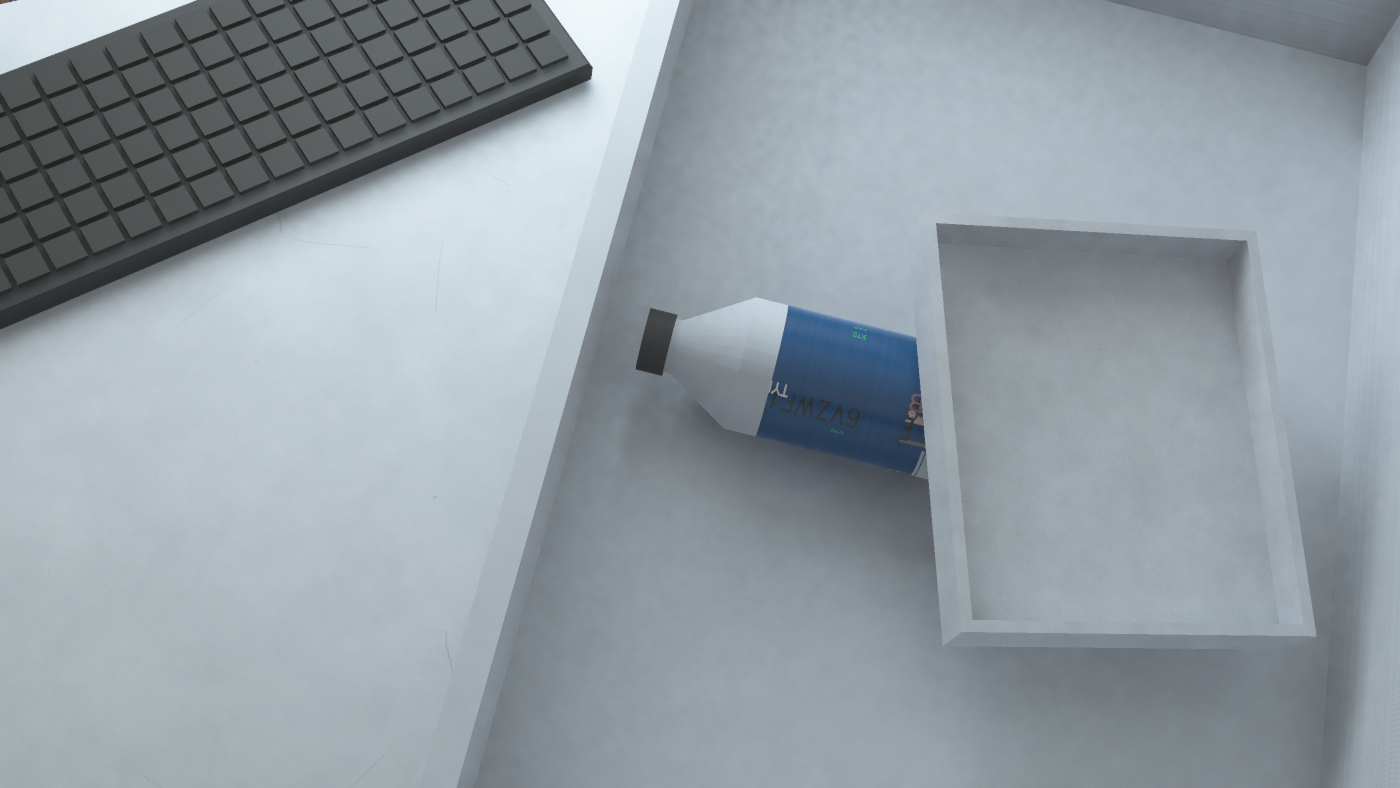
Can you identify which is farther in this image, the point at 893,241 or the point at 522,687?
the point at 893,241

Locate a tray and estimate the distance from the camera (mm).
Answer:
[1104,437], 990 mm

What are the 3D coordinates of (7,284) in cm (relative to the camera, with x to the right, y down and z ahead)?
(-32.5, -5.1, 100.7)

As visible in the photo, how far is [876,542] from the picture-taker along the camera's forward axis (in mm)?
1015

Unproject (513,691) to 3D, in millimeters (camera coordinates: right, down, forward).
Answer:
(-83, 132, 955)

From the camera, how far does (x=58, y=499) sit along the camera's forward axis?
0.98 metres

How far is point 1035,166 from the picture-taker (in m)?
1.14

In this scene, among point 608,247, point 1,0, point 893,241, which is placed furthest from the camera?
point 1,0

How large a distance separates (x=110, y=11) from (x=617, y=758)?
1.570ft

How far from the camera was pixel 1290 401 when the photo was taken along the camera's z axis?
3.556 ft

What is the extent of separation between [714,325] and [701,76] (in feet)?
0.64

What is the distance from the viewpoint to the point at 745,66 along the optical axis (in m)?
1.15

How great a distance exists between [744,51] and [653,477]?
264 millimetres

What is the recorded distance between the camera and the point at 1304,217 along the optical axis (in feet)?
3.75

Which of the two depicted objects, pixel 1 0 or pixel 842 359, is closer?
pixel 842 359

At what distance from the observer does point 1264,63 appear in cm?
119.2

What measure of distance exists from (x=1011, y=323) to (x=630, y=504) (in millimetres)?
197

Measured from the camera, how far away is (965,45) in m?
1.17
